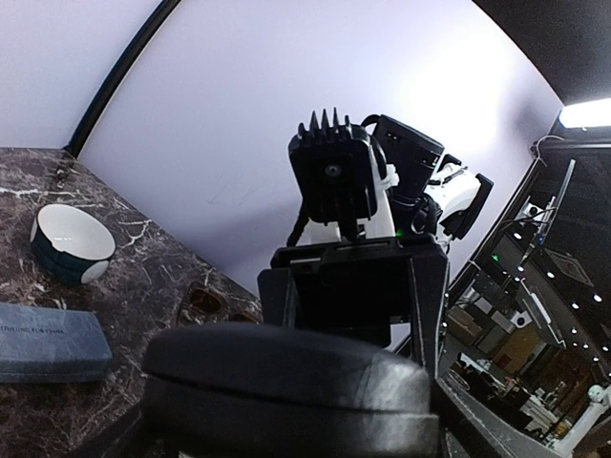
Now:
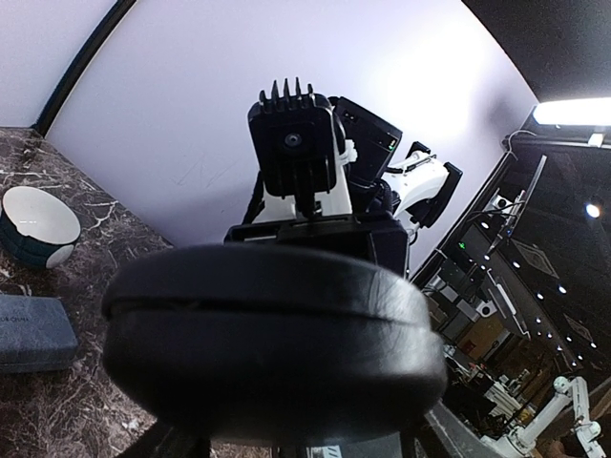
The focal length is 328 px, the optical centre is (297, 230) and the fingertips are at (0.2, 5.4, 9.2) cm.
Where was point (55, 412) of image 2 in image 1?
[88, 422]
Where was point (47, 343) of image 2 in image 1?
[81, 355]
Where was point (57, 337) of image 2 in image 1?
[92, 349]
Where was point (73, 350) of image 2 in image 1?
[107, 363]
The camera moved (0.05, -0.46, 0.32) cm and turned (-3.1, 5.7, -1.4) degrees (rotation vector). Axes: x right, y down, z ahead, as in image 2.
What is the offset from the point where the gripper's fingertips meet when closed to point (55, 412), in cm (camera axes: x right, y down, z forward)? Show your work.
In image 1: (88, 422)
Lens distortion: too large to triangulate
Depth ≈ 19.6 cm
Right of the camera ≈ -20.6 cm
Down from the camera ≈ 15.5 cm
Offset = (right, down, depth) - fingertips = (-20.6, 15.5, 19.6) - (0.2, 5.4, 9.2) = (-20.8, 10.1, 10.4) cm
Would the fingertips close on that exact spot? no
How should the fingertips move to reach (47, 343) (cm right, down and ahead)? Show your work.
In image 1: (81, 355)
Lens distortion: too large to triangulate
Depth ≈ 21.5 cm
Right of the camera ≈ -21.7 cm
Down from the camera ≈ 9.9 cm
Offset = (right, down, depth) - fingertips = (-21.7, 9.9, 21.5) - (0.2, 5.4, 9.2) = (-21.9, 4.5, 12.3) cm
Would the fingertips close on that exact spot? no
